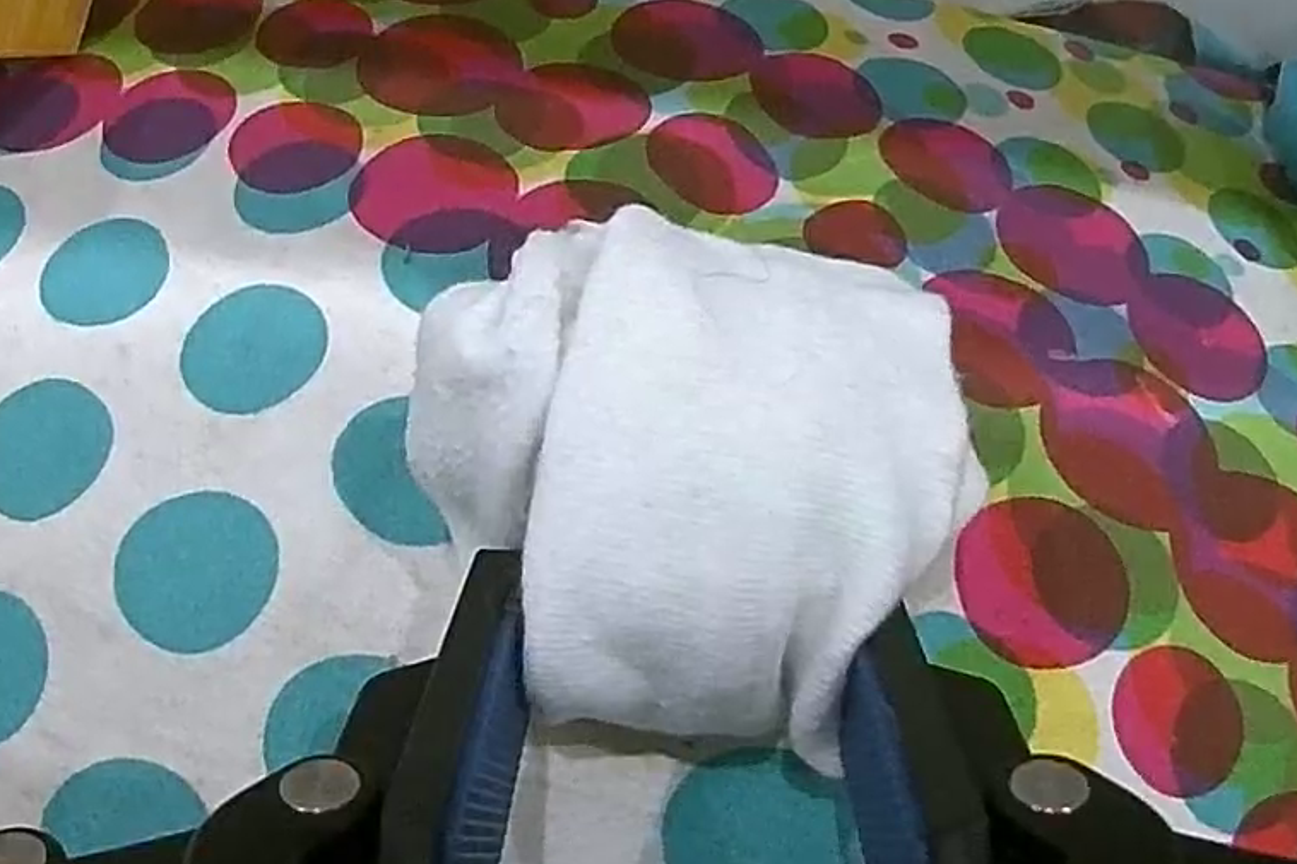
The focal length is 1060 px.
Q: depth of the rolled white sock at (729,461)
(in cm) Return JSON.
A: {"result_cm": 11.4}
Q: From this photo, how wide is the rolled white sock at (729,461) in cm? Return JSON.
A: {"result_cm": 6.7}
